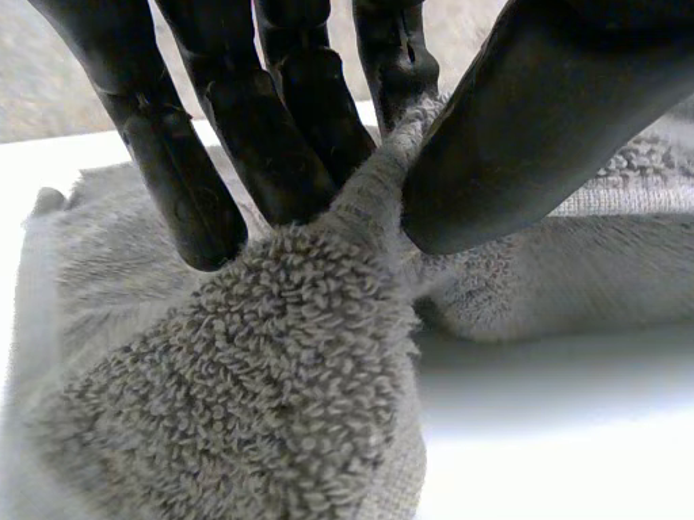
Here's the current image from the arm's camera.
Range to the surface at (8, 188)?
Answer: 42.6 centimeters
Give the depth of the surface at (57, 85) relative to the camera.
Answer: 54.0 centimeters
Judging from the image, how far is the surface at (461, 72) from the surface at (105, 134)?
Answer: 46.1 centimeters
Under 37 centimeters from the camera, the surface at (461, 72)?
Answer: no
What's the camera depth reading for the surface at (105, 134)?
Answer: 56.4 centimeters
